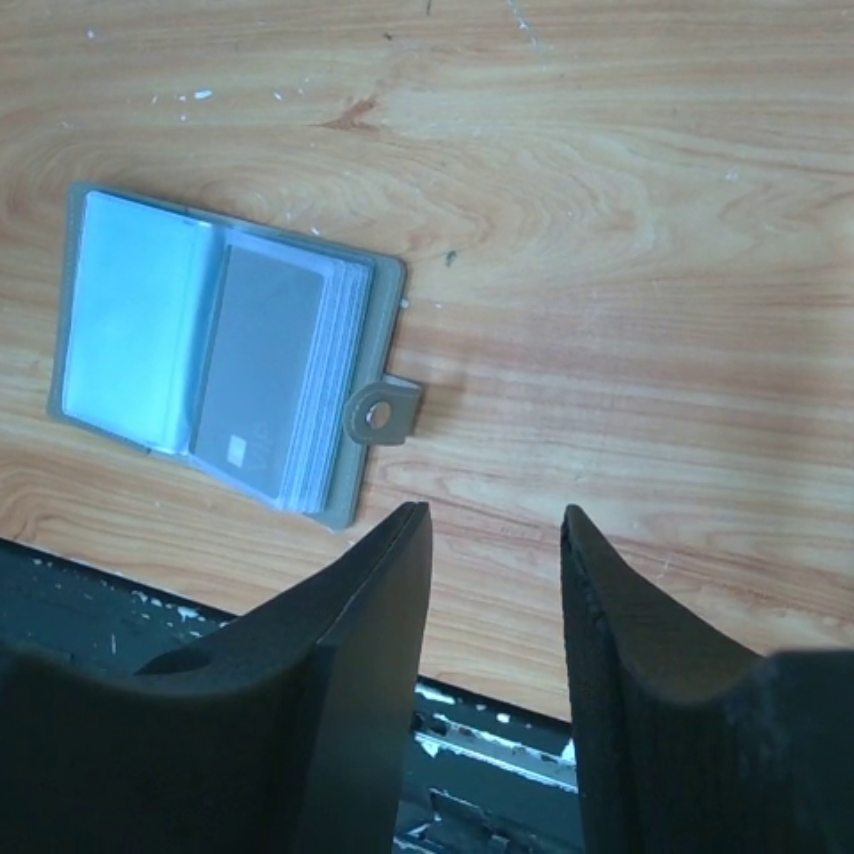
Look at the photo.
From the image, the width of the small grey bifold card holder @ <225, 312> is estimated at 9.8 cm.
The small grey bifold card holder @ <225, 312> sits 29.3 cm from the camera.
